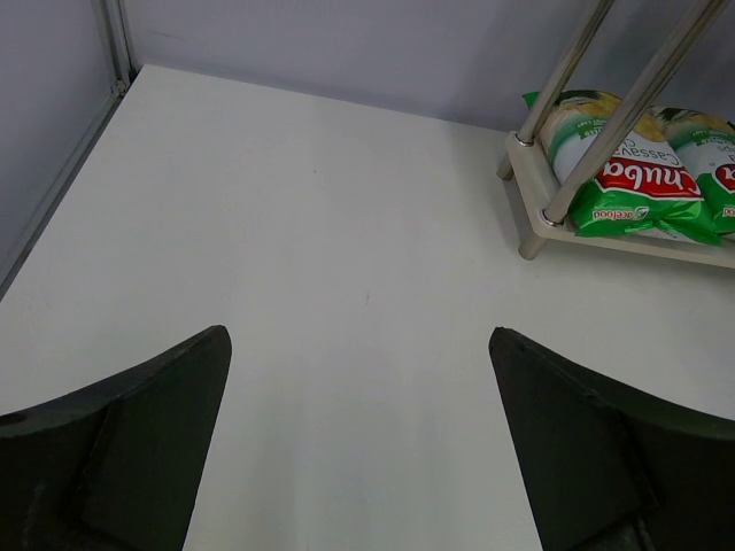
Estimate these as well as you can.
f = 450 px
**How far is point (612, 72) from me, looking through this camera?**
approximately 0.697 meters

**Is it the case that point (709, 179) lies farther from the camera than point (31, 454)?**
yes

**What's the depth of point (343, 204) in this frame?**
approximately 0.567 meters

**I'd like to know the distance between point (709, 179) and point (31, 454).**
approximately 0.665 meters

